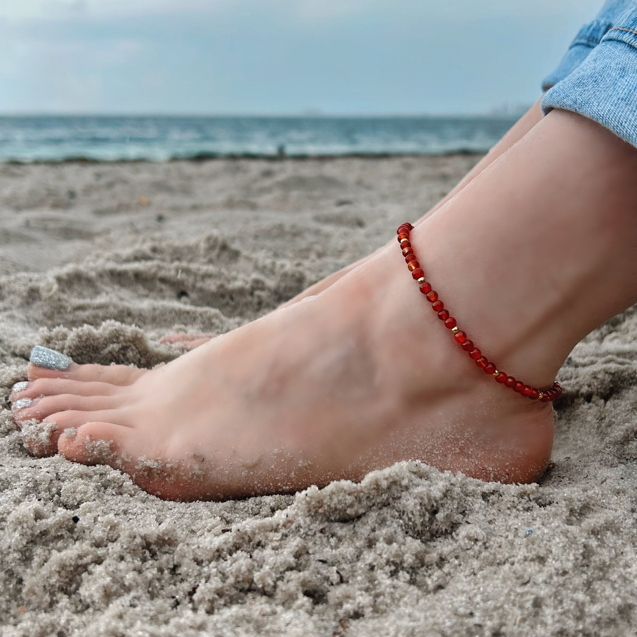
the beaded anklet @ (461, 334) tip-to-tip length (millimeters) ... 93
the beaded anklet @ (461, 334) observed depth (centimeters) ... 32.0
